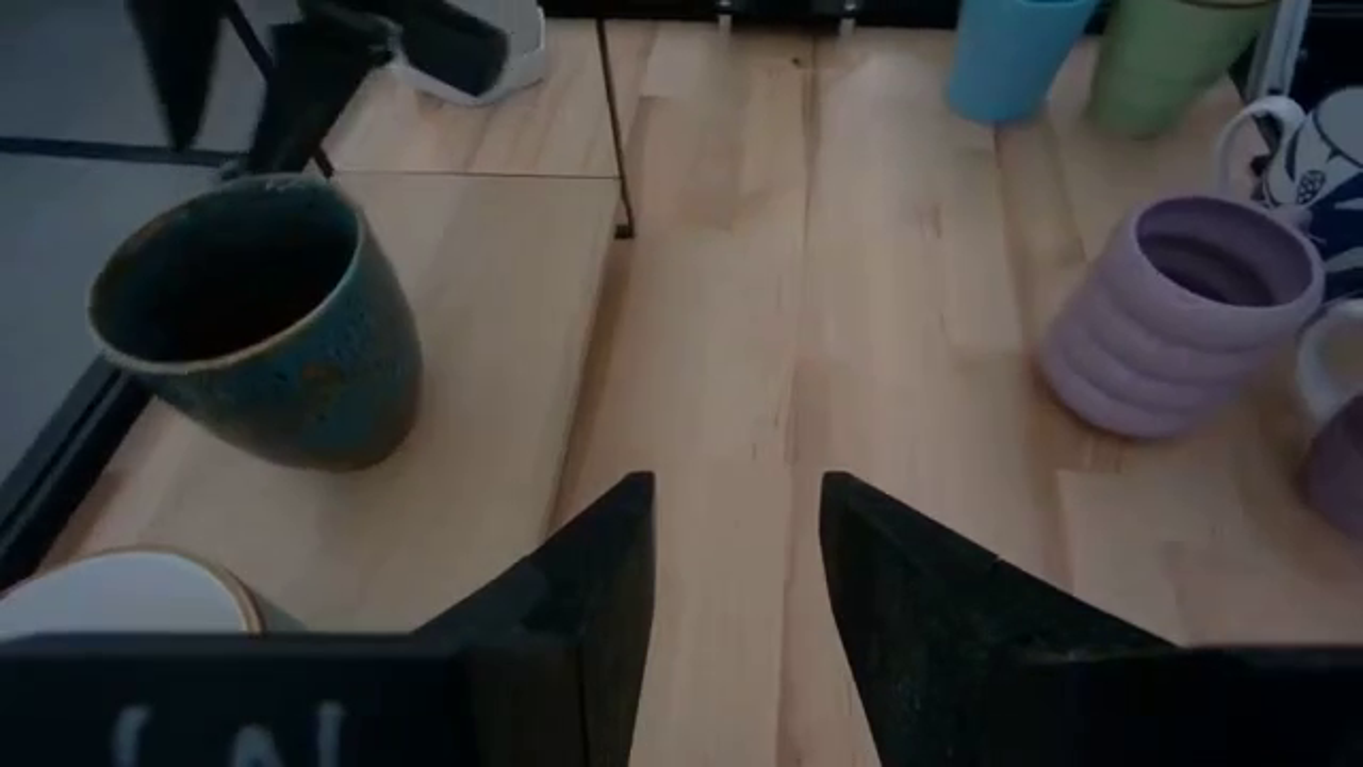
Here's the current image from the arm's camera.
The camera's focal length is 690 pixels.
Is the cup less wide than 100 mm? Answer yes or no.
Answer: yes
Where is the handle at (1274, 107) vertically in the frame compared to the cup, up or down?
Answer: up
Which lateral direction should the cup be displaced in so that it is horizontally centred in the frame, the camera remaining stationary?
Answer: left
